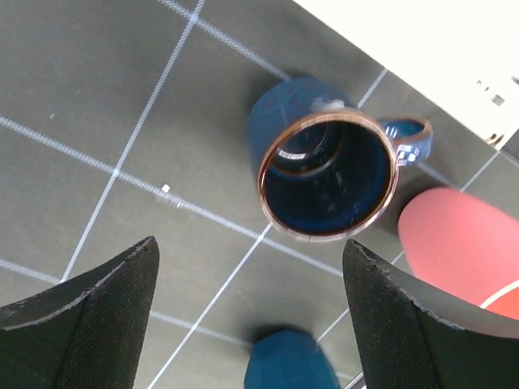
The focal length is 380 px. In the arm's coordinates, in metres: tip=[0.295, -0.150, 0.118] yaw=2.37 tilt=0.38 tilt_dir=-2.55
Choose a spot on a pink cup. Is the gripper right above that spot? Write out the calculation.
Pink cup: at (464, 253)
Spot straight below the gripper: (238, 151)
Offset right in the image ~ 0.120 m
Offset up in the image ~ -0.036 m
Image right, in the arm's axes = (cos(yaw), sin(yaw)) = (cos(2.37), sin(2.37)) = (-0.717, 0.697)
Image up, in the arm's axes = (-sin(yaw), cos(yaw)) = (-0.697, -0.717)
Move = offset right * image right + offset up * image up = 0.120 * (-0.717, 0.697) + (-0.036) * (-0.697, -0.717) = (-0.061, 0.109) m
Goal = tip + move = (0.295, -0.150) + (-0.061, 0.109) = (0.234, -0.041) m
Length of the move = sqrt((-0.061)**2 + 0.109**2) = 0.125 m
Lined up (within 0.02 m)? 0.125 >= 0.02, so no
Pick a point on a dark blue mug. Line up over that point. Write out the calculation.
Dark blue mug: at (324, 170)
Spot straight below the gripper: (238, 151)
Offset right in the image ~ 0.049 m
Offset up in the image ~ -0.004 m
Image right, in the arm's axes = (cos(yaw), sin(yaw)) = (cos(2.37), sin(2.37)) = (-0.717, 0.697)
Image up, in the arm's axes = (-sin(yaw), cos(yaw)) = (-0.697, -0.717)
Move = offset right * image right + offset up * image up = 0.049 * (-0.717, 0.697) + (-0.004) * (-0.697, -0.717) = (-0.032, 0.037) m
Goal = tip + move = (0.295, -0.150) + (-0.032, 0.037) = (0.263, -0.113) m
Length of the move = sqrt((-0.032)**2 + 0.037**2) = 0.049 m
Lined up before moving (within 0.02 m)? 0.049 >= 0.02, so no
